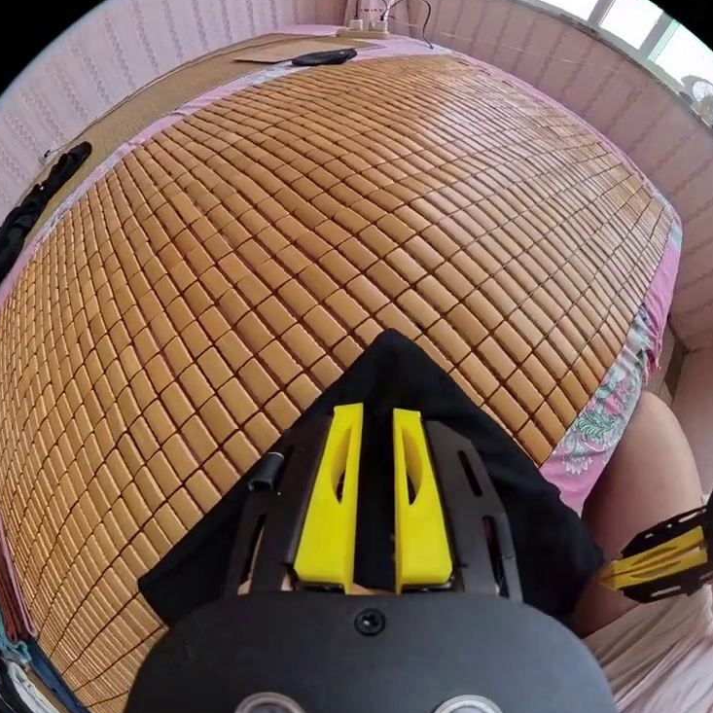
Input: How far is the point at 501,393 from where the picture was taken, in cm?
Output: Looks like 21.9 cm.
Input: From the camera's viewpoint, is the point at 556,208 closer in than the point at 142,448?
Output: No
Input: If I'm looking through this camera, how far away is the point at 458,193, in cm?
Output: It's roughly 29.7 cm from the lens.
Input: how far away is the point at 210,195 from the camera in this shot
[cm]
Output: 30.4 cm from the camera.
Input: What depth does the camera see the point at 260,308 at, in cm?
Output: 25.2 cm from the camera.
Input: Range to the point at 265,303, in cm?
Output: About 25.3 cm from the camera.
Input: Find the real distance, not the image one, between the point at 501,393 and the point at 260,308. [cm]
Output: About 23.5 cm, straight-line.
